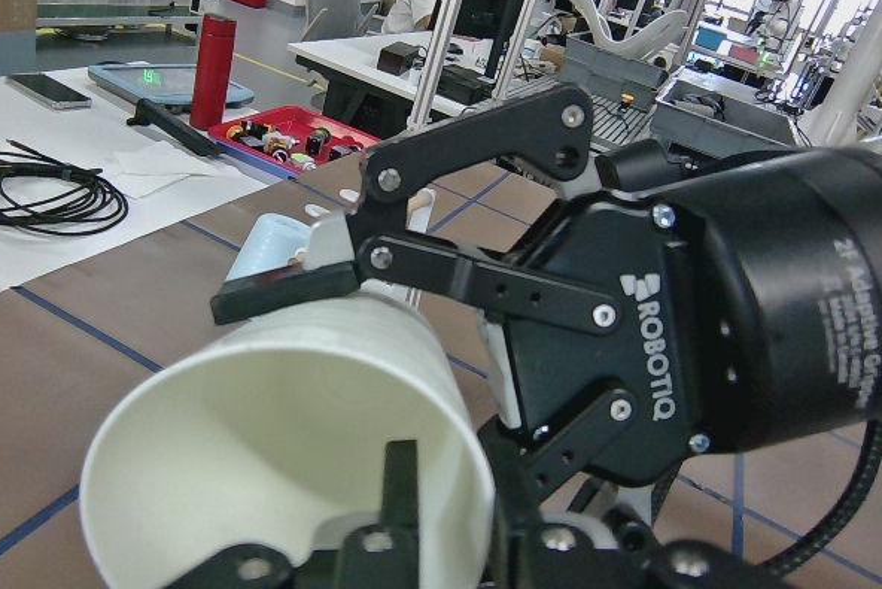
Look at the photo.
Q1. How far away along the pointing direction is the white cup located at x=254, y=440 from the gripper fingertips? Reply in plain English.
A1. The fingertips would draw even with the white cup located at x=254, y=440 after a forward move of 4.8 centimetres.

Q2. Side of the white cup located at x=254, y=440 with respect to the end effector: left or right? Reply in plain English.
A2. The white cup located at x=254, y=440 lies to the gripper's left.

